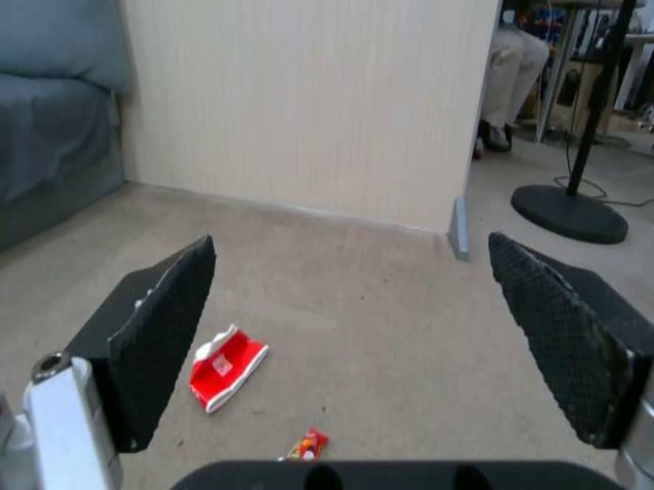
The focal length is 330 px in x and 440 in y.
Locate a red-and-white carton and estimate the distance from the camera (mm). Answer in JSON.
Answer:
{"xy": [228, 367], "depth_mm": 619}

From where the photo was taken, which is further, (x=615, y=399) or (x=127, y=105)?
(x=127, y=105)

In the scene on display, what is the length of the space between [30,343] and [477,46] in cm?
121.3

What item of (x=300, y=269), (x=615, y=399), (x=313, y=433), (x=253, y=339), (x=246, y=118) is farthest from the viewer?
(x=246, y=118)

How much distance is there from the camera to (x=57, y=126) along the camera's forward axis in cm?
92.3

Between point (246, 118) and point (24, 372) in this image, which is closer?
point (24, 372)

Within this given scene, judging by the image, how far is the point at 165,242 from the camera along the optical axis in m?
0.967

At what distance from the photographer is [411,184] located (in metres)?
1.103

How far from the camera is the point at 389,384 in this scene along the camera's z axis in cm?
64.8

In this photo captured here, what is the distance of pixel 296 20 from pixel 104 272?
2.501 feet

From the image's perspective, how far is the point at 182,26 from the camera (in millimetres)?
1054

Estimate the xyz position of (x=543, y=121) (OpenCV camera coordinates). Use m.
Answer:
(1.647, -0.716, 2.514)

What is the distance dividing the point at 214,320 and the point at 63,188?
649 mm

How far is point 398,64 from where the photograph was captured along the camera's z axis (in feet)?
3.256

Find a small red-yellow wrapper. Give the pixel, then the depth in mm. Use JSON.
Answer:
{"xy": [308, 444], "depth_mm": 525}

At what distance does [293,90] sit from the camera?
1.066 metres

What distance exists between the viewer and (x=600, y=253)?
114.3 centimetres

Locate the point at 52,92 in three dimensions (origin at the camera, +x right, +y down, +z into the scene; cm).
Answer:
(-79.8, -32.9, 92.8)

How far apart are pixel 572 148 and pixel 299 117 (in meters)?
2.277
